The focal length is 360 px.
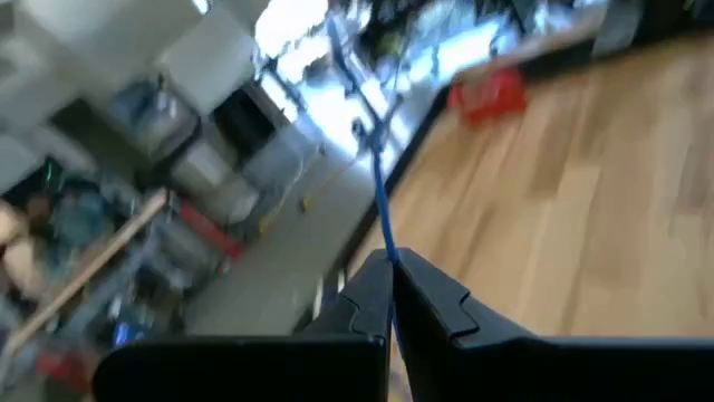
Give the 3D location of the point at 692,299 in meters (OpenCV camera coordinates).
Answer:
(0.246, 0.070, 0.264)

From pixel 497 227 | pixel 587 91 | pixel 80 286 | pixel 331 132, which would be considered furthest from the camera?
pixel 331 132

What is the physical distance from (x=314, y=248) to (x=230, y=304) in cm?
79.2

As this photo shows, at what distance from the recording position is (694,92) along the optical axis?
391 mm

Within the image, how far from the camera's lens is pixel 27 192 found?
2605 mm

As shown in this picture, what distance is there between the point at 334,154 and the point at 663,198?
11.016 feet

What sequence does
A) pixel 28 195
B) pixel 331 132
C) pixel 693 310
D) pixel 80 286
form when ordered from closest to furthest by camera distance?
1. pixel 693 310
2. pixel 80 286
3. pixel 28 195
4. pixel 331 132

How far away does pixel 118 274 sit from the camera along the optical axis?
2621 millimetres

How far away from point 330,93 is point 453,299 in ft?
14.570

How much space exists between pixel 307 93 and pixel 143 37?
1784 millimetres

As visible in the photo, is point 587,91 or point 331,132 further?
point 331,132

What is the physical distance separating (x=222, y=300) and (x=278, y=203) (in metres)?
1.080

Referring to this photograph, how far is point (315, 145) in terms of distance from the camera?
13.490 feet

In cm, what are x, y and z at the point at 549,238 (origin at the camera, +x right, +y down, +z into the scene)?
(19.8, 3.5, 37.6)

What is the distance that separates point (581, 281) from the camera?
0.323m

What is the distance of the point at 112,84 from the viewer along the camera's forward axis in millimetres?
2949

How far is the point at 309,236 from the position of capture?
2672mm

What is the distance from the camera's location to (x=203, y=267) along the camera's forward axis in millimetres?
3246

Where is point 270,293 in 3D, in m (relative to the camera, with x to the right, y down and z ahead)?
(-0.602, 0.593, 2.419)

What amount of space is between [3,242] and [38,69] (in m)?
1.302

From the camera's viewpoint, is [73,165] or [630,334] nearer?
[630,334]

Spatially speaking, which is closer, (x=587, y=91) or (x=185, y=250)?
(x=587, y=91)

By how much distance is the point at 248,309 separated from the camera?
7.993ft
